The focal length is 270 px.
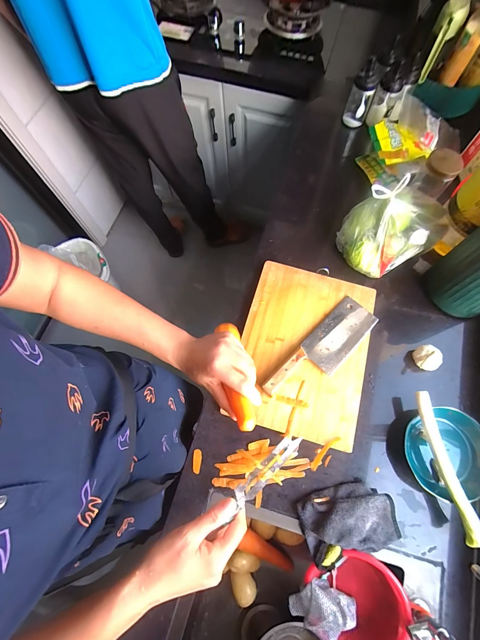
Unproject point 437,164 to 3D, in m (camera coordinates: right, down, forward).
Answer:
(0.502, -0.379, 0.703)

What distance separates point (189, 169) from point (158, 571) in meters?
1.150

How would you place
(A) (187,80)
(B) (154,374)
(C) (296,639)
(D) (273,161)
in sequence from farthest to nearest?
(D) (273,161) → (A) (187,80) → (C) (296,639) → (B) (154,374)

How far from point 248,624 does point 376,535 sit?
406 mm

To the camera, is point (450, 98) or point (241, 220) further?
point (241, 220)

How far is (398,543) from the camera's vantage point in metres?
0.431

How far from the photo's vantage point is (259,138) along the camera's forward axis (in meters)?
1.172

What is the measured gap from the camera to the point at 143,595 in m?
0.235

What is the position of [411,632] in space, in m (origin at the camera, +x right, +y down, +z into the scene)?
(0.279, 0.511, 0.357)

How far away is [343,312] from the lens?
60.2 centimetres

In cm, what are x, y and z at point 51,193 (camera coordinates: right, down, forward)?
(-69.8, -45.1, 109.7)

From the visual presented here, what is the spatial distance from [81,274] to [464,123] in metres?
1.268

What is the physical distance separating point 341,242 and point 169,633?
85.2 cm

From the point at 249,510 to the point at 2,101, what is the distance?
4.060ft

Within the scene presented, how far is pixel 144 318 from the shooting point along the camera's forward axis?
37.6 cm

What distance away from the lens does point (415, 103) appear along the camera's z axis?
86.9cm

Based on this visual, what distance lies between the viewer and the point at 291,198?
1460 millimetres

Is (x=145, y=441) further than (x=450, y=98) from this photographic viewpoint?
No

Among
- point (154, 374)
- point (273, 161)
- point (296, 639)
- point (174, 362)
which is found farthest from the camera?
point (273, 161)

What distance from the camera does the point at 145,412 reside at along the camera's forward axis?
39.5cm

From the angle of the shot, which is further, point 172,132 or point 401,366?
point 172,132

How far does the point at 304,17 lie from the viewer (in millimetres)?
1180

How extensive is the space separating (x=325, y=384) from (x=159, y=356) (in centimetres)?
34.1
